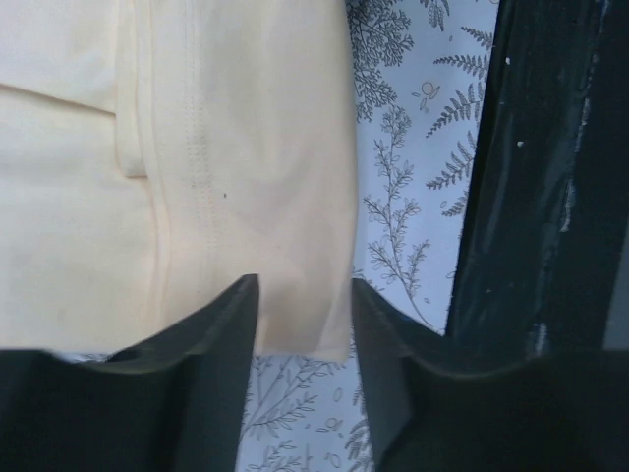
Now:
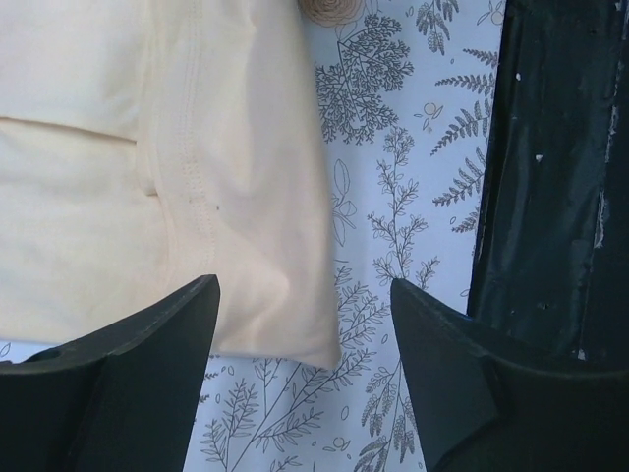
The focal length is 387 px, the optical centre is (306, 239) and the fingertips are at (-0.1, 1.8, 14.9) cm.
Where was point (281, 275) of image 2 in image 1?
[296, 271]
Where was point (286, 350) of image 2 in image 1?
[298, 347]
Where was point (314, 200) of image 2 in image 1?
[344, 189]
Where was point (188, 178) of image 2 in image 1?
[193, 160]
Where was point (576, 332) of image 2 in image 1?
[539, 308]
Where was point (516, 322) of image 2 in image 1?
[491, 300]
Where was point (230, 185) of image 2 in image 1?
[244, 170]
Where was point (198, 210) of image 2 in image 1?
[200, 197]
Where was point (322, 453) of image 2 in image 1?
[315, 435]
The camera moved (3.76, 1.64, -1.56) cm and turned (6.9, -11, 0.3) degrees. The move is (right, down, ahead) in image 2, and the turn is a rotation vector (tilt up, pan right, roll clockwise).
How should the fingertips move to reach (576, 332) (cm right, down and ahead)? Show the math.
In image 1: (539, 308)
Lens distortion: small
Without the rotation = (539, 308) rotated by (-6.9, 11, -0.3) degrees = (666, 371)
Shift in x = 666 - 576 = 90 px
Pixels from centre = 666 - 306 = 360 px
Depth = (focal length × move right - pixels from centre × move ahead) / shift = (387 × 3.76 - 360 × (-1.56)) / 90 = (1455.12 - (-561.6)) / 90 = 2016.72 / 90 = 22.4 cm
Right of the camera ≈ 15.9 cm
Down from the camera ≈ 5.5 cm
Offset = (right, down, depth) - fingertips = (15.9, 5.5, 22.4) - (-0.1, 1.8, 14.9) = (16.0, 3.7, 7.5) cm
Between the fingers? no
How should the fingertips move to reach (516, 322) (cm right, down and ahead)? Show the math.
In image 1: (491, 300)
Lens distortion: small
Without the rotation = (491, 300) rotated by (-6.9, 11, -0.3) degrees = (601, 359)
Shift in x = 601 - 516 = 85 px
Pixels from centre = 601 - 306 = 295 px
Depth = (focal length × move right - pixels from centre × move ahead) / shift = (387 × 3.76 - 295 × (-1.56)) / 85 = (1455.12 - (-460.2)) / 85 = 1915.32 / 85 = 22.5 cm
Right of the camera = (x - centre x) × depth / focal length = (516 - 306) × 22.5 / 387 = 12.2 cm
Down from the camera = (y - centre y) × depth / focal length = (322 - 239) × 22.5 / 387 = 4.8 cm
Offset = (right, down, depth) - fingertips = (12.2, 4.8, 22.5) - (-0.1, 1.8, 14.9) = (12.3, 3.0, 7.6) cm
Between the fingers? no
